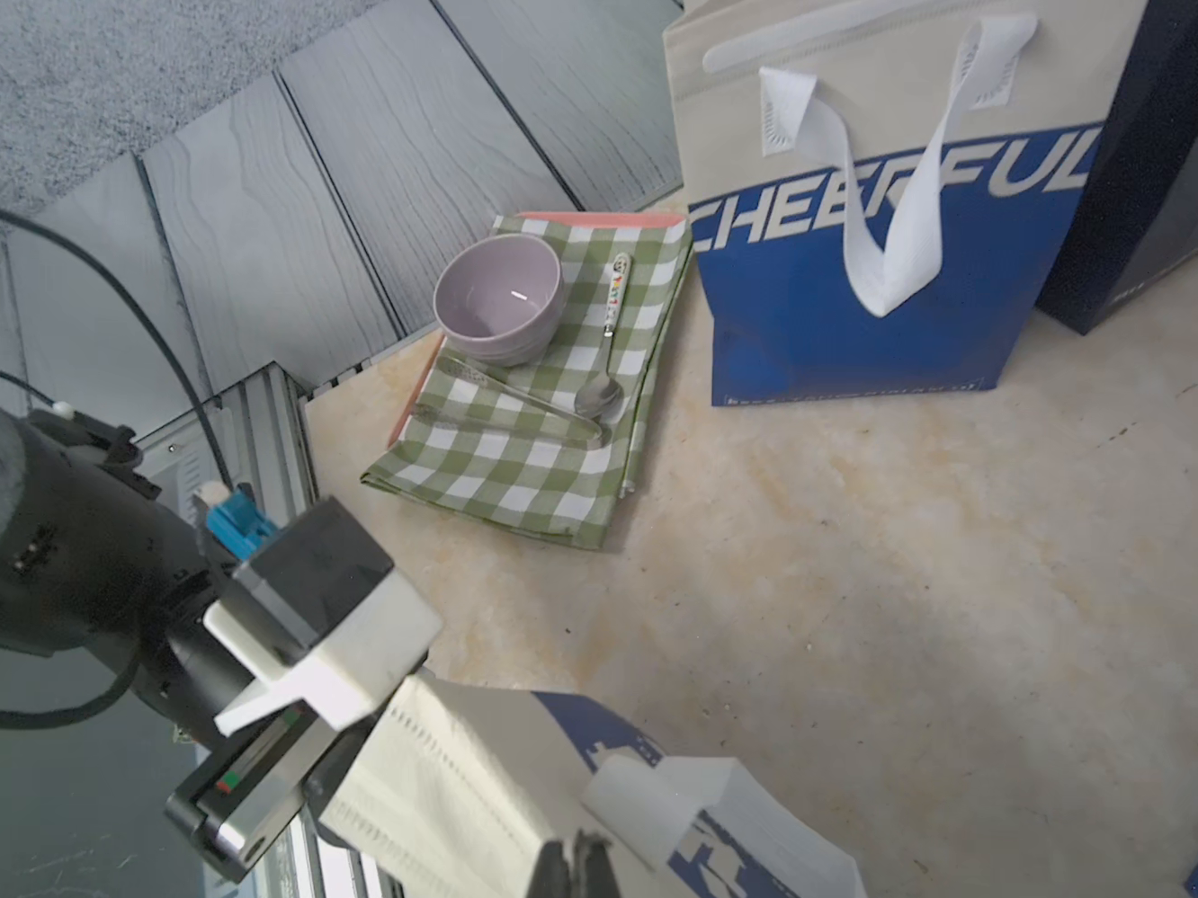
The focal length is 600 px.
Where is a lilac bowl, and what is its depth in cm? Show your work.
Pixel: (500, 283)
Edge pixels: (435, 309), (560, 291)
Size in pixels = √((560 - 435)² + (309 - 291)²) = 126 px
Physical size ≈ 11.0 cm
Depth = focal length × physical size / size in pixels = 600 × 11.0 / 126 = 52.4 cm
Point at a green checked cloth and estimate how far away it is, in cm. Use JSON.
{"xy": [548, 489], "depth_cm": 46.6}
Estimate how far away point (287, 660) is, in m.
0.154
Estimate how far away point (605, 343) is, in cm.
51.0
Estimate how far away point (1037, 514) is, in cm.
37.3
